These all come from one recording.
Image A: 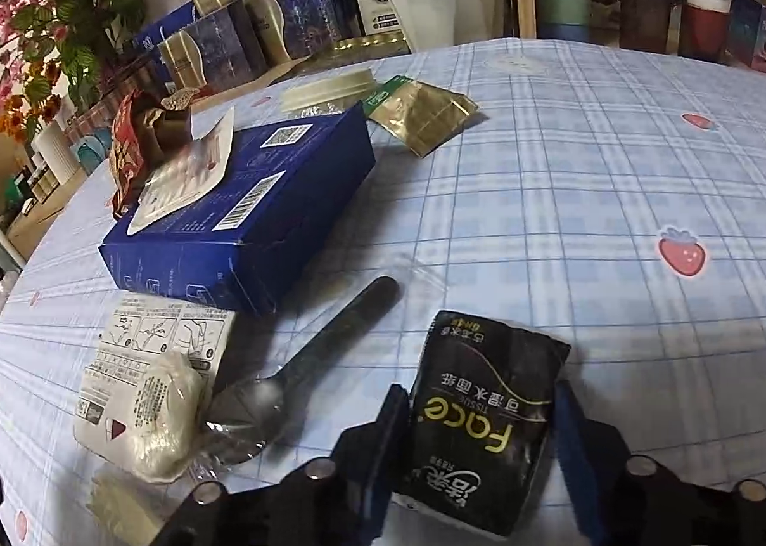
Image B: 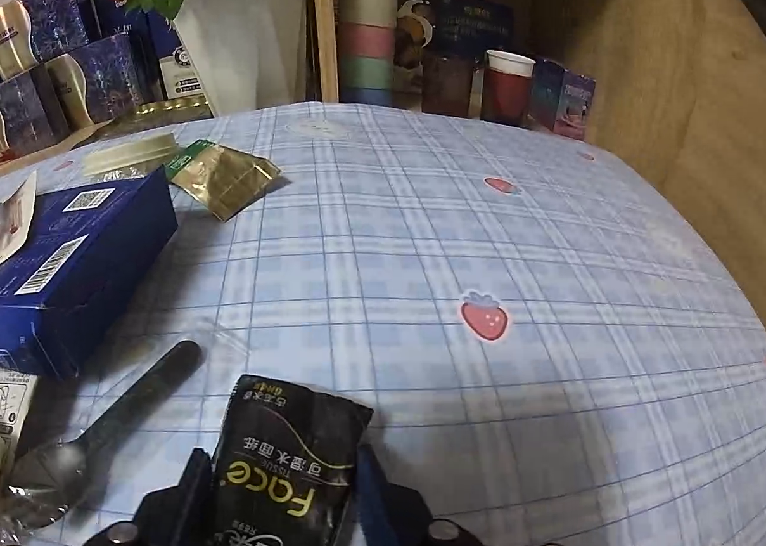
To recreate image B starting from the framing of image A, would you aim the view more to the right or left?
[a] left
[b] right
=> [b]
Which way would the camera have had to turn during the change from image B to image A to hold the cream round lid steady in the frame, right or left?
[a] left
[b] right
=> [b]
